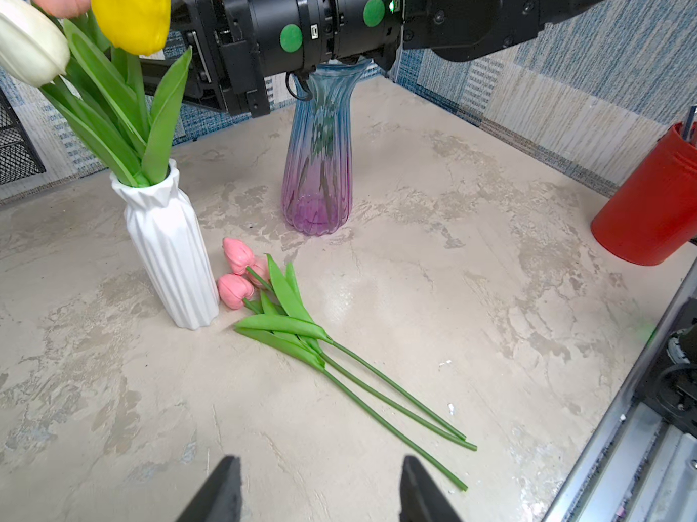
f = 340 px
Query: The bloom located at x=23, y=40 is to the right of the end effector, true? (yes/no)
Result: no
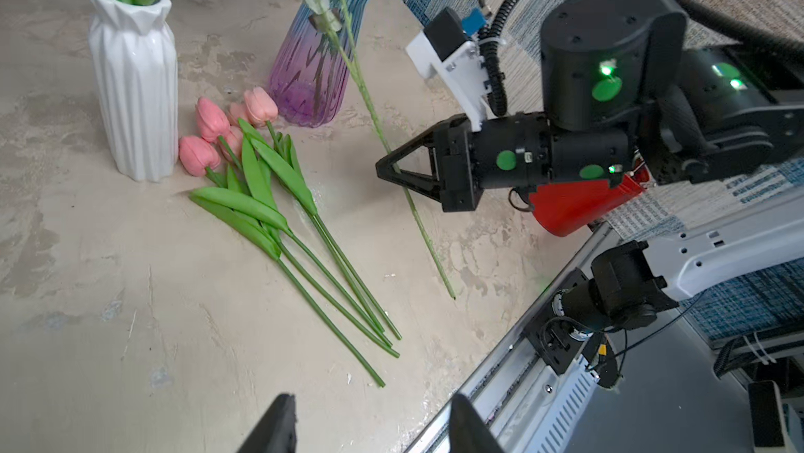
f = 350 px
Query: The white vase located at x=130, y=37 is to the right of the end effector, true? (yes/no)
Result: no
